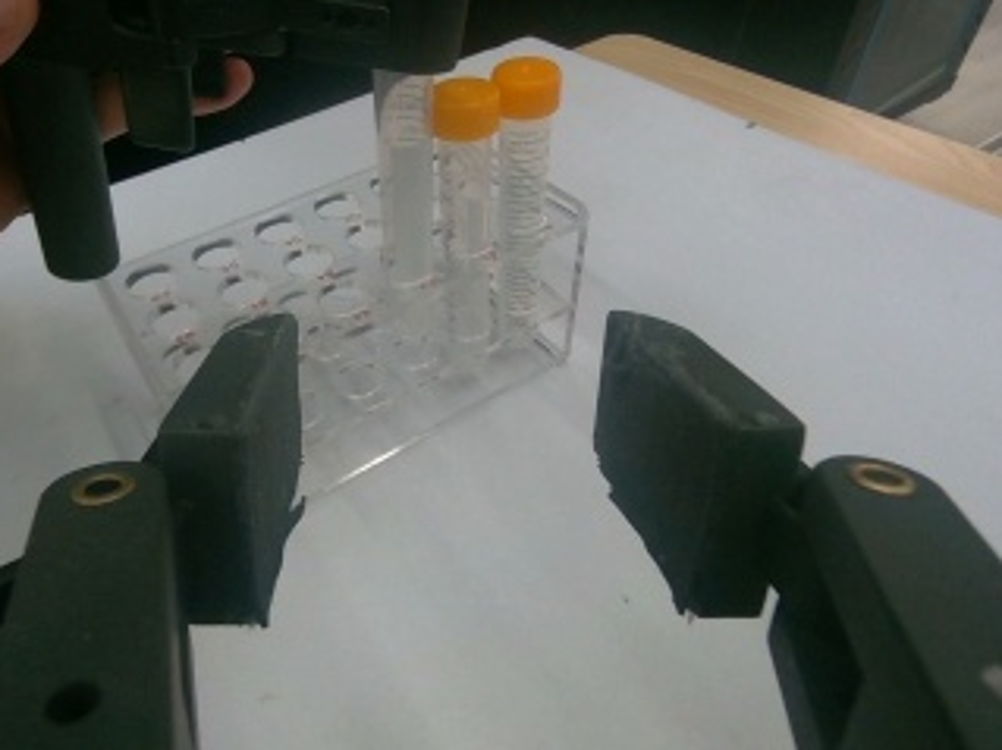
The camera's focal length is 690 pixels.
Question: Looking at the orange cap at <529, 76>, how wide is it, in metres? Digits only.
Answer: 0.018

